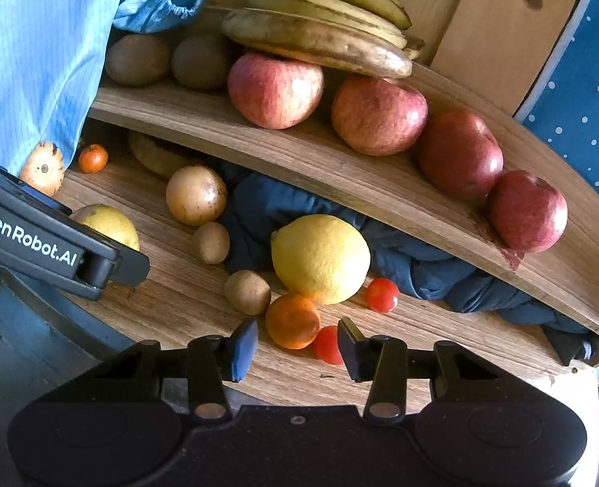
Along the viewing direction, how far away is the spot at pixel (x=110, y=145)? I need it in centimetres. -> The spot at pixel (x=110, y=145) sits about 24.1 cm away.
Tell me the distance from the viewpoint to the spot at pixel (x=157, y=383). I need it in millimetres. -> About 62 mm from the camera.
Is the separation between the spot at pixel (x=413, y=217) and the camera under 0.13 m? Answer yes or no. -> no
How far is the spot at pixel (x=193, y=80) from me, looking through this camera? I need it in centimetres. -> 19.8 cm or so.
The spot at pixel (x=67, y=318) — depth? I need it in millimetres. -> Estimated at 135 mm.
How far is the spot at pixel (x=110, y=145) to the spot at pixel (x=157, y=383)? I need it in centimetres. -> My estimate is 26.8 cm.
